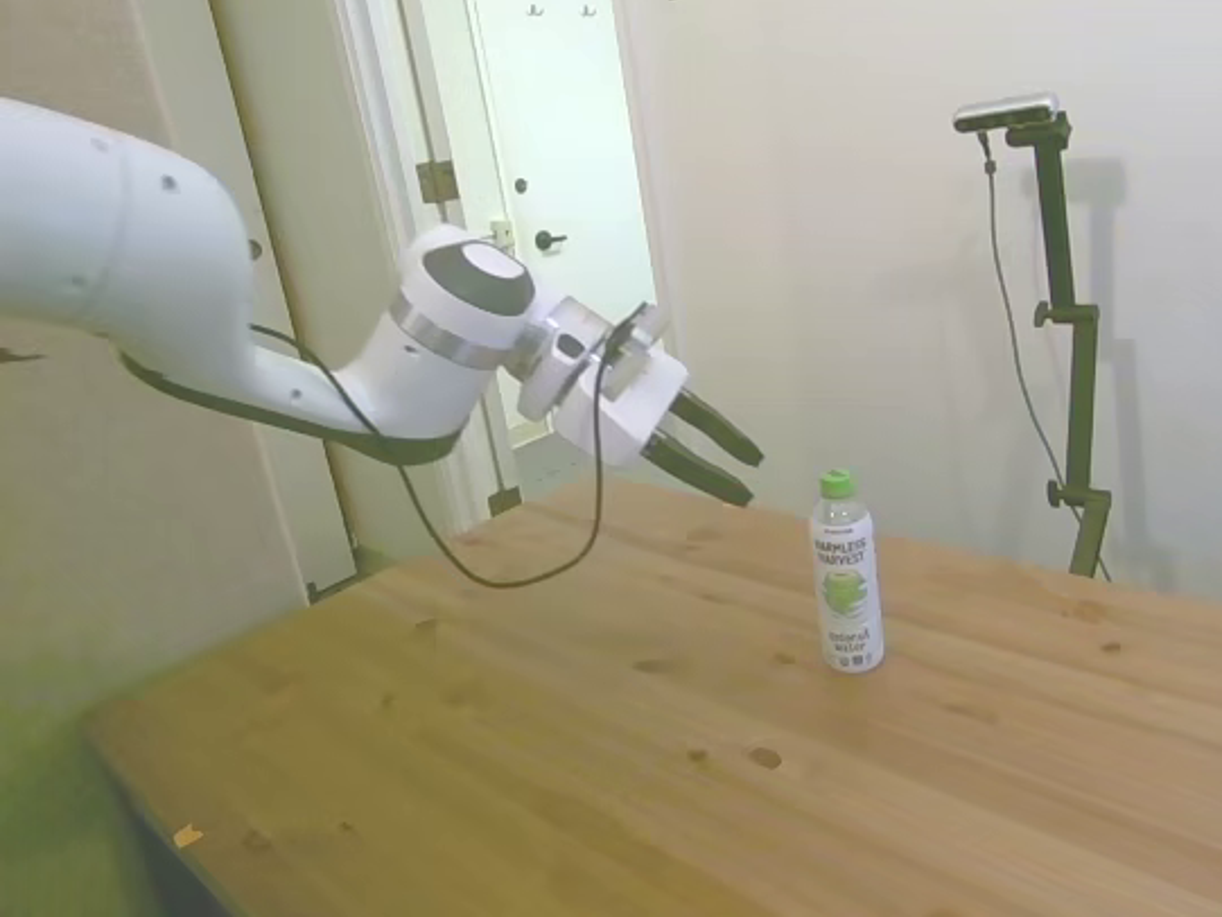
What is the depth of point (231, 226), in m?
0.506
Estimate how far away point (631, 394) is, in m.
0.740
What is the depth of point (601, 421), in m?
0.683
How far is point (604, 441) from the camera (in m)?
0.687
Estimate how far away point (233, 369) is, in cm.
55.1
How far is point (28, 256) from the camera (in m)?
0.423
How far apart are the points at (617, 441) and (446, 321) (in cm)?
15.5
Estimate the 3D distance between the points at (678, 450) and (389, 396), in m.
0.226
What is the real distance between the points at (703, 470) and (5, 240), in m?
0.472
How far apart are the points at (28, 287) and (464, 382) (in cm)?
28.1
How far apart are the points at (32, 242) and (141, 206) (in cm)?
5.0
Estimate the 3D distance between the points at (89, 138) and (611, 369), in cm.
40.3
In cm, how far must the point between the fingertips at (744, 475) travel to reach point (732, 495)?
4.8
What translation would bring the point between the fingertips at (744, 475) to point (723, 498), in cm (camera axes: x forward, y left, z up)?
-4.4, 1.8, -1.4
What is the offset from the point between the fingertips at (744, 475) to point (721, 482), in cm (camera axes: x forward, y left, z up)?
-5.0, 2.0, 0.0
